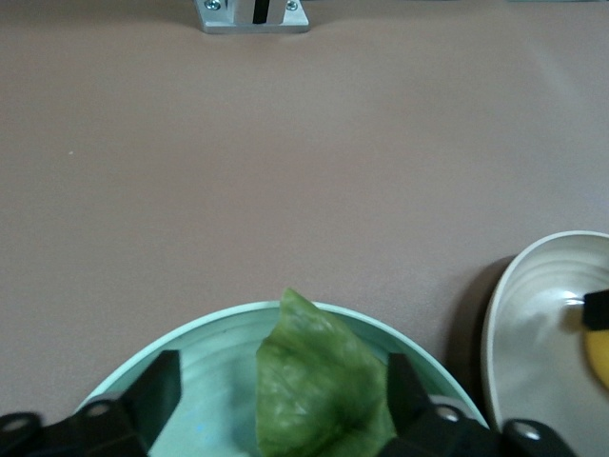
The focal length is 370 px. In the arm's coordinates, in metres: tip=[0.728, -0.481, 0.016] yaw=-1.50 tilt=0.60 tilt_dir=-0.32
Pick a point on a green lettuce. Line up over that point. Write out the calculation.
Green lettuce: pixel (322, 381)
Spot straight below the gripper: (284, 372)
Offset right in the picture ≈ 0.013 m
Offset up in the picture ≈ -0.005 m
Picture right, in the arm's axes = (cos(yaw), sin(yaw)) = (cos(-1.50), sin(-1.50)) = (0.071, -0.997)
Picture up, in the arm's axes = (-sin(yaw), cos(yaw)) = (0.997, 0.071)
Move = offset right × picture right + offset up × picture up = 0.013 × (0.071, -0.997) + (-0.005) × (0.997, 0.071) = (-0.004, -0.013) m
Goal = tip + move = (0.728, -0.481) + (-0.004, -0.013) = (0.724, -0.494) m
Length of the move = √((-0.004)² + (-0.013)²) = 0.014 m
Lined up to begin with (within 0.02 m)? 0.014 < 0.02, so yes
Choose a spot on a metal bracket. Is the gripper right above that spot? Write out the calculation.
Metal bracket: pixel (223, 16)
Spot straight below the gripper: (284, 372)
Offset right in the picture ≈ -0.047 m
Offset up in the picture ≈ 0.237 m
Picture right, in the arm's axes = (cos(yaw), sin(yaw)) = (cos(-1.50), sin(-1.50)) = (0.071, -0.997)
Picture up, in the arm's axes = (-sin(yaw), cos(yaw)) = (0.997, 0.071)
Move = offset right × picture right + offset up × picture up = -0.047 × (0.071, -0.997) + 0.237 × (0.997, 0.071) = (0.233, 0.064) m
Goal = tip + move = (0.728, -0.481) + (0.233, 0.064) = (0.961, -0.417) m
Length of the move = √(0.233² + 0.064²) = 0.242 m
Lined up (within 0.02 m)? 0.242 ≥ 0.02, so no
